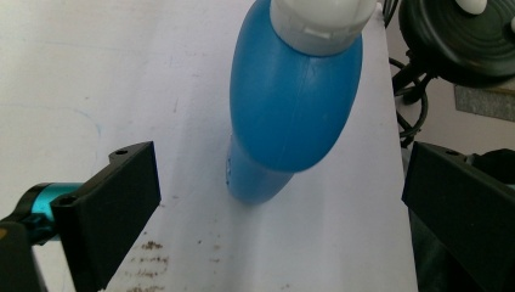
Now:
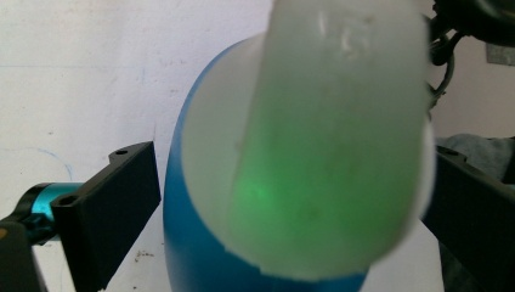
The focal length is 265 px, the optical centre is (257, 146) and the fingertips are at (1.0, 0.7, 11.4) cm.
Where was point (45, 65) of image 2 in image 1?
[90, 45]
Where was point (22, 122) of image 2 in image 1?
[64, 87]
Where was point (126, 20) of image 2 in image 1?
[161, 19]
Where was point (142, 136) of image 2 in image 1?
[165, 108]
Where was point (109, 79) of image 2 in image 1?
[142, 61]
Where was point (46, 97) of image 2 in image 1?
[87, 70]
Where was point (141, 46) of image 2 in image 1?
[171, 39]
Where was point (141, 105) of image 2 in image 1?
[167, 83]
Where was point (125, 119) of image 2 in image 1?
[152, 93]
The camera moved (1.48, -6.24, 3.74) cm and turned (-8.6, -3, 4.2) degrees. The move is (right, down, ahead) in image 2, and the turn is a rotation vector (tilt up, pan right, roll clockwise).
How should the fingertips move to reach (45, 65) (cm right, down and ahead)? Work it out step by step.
Match in image 1: (90, 45)
Lens distortion: small
With the camera's turn undone = (90, 45) rotated by (8.6, 3, -4.2) degrees = (90, 14)
Disparity in y = 14 − 65 = -51 px
Pixels from centre = 14 − 146 = -132 px
Depth = (focal length × move down − pixels from centre × move ahead) / disparity = (265 × (-6.24) − (-132) × 3.74) / (-51) = (-1653.6 − (-493.68)) / (-51) = -1159.92 / (-51) = 22.7 cm
Right of the camera ≈ -18.4 cm
Down from the camera ≈ -7.0 cm
Offset = (right, down, depth) − fingertips = (-18.4, -7.0, 22.7) − (1.0, 0.7, 11.4) = (-19.4, -7.7, 11.3) cm
Is that point where the fingertips would close? no
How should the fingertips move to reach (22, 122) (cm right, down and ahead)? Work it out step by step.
Match in image 1: (64, 87)
Lens distortion: small
With the camera's turn undone = (64, 87) rotated by (8.6, 3, -4.2) degrees = (72, 61)
Disparity in y = 61 − 122 = -61 px
Pixels from centre = 61 − 146 = -85 px
Depth = (focal length × move down − pixels from centre × move ahead) / disparity = (265 × (-6.24) − (-85) × 3.74) / (-61) = (-1653.6 − (-317.9)) / (-61) = -1335.7 / (-61) = 21.9 cm
Right of the camera ≈ -19.7 cm
Down from the camera ≈ -2.0 cm
Offset = (right, down, depth) − fingertips = (-19.7, -2.0, 21.9) − (1.0, 0.7, 11.4) = (-20.7, -2.7, 10.5) cm
Is that point where the fingertips would close? no
